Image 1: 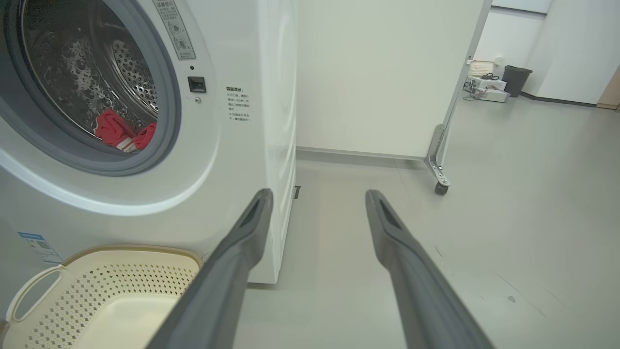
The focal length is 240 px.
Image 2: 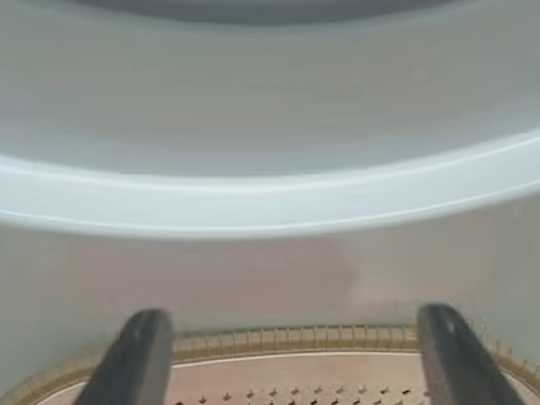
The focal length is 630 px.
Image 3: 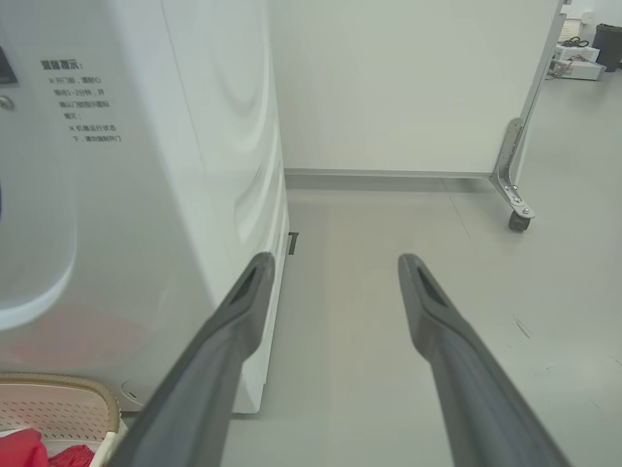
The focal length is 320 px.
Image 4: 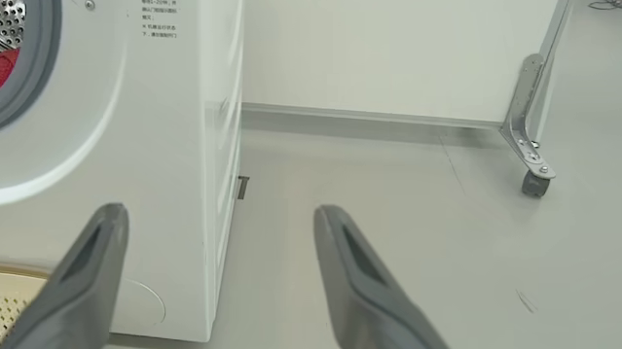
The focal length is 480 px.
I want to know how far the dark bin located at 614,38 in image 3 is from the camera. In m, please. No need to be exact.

1.96 metres

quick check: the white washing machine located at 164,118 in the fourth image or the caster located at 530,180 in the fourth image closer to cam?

the white washing machine

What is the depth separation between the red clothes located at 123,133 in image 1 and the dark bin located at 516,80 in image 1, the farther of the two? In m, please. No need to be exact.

1.89 metres

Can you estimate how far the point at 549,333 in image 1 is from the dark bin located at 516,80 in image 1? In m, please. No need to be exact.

2.74 metres

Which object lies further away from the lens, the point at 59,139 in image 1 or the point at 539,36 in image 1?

the point at 539,36 in image 1

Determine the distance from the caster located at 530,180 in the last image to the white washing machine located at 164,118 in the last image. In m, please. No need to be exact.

0.78 metres

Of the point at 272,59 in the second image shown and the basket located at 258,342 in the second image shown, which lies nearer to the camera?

the point at 272,59 in the second image shown

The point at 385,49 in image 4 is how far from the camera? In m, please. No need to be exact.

0.98 metres

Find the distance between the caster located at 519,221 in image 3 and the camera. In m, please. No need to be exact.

0.72 metres

